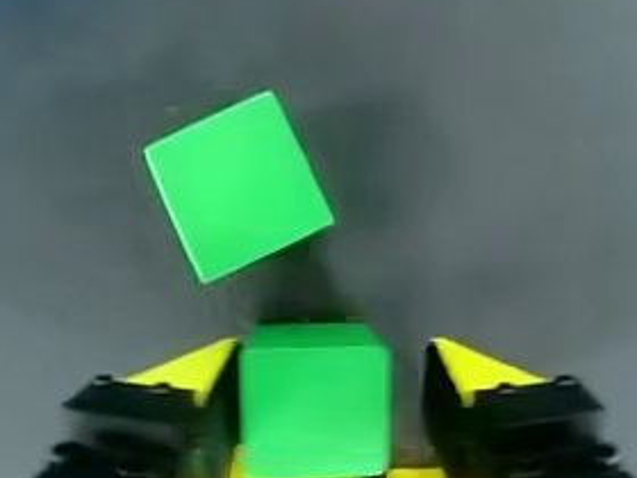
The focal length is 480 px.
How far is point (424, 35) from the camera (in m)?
0.126
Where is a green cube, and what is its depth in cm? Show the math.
Pixel: (233, 176)
Opposite edges: (206, 120), (269, 254)
Span in pixels = sqrt((269 - 206)^2 + (254 - 120)^2) = 148 px
True span ≈ 2.8 cm
Depth = focal length * true span / span in pixels = 480 * 2.8 / 148 = 9.1 cm
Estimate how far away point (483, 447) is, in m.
0.068
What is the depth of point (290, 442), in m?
0.084
